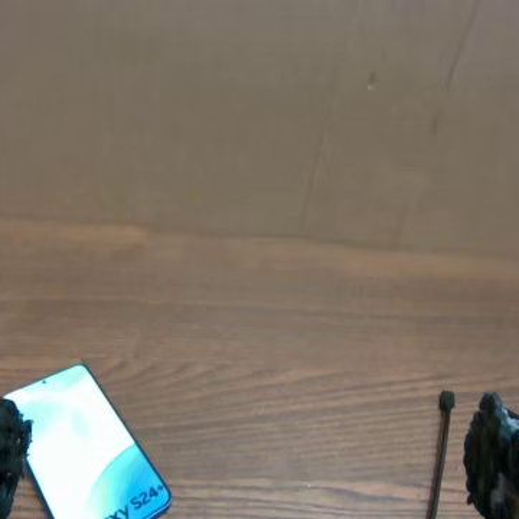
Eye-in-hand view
### Does the TCP fall short of the phone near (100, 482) after 40 centimeters along its heading? True or false?
False

### Along the hand's up/down axis, how far is the phone from the gripper's pointing line, in cm? A rough figure will do.
22 centimeters down

### The phone sits on which side of the fingers, left or right?
Left

